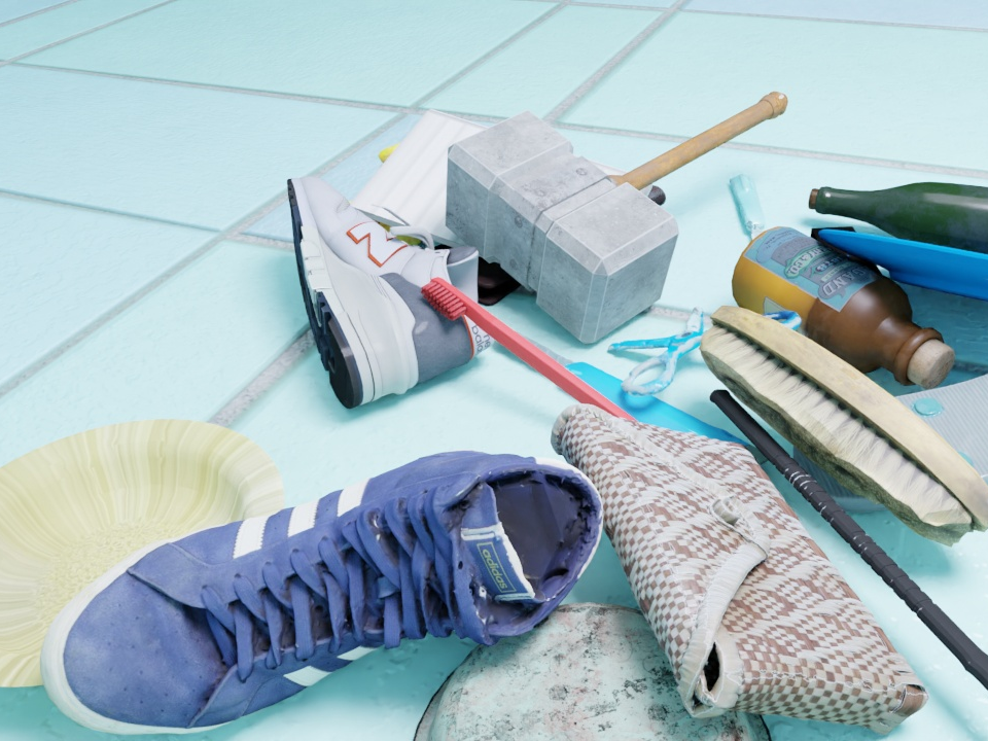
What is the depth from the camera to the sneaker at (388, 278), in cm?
68.4
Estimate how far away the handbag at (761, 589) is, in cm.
44.4
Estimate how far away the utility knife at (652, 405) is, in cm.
61.0
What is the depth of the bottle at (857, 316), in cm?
62.5
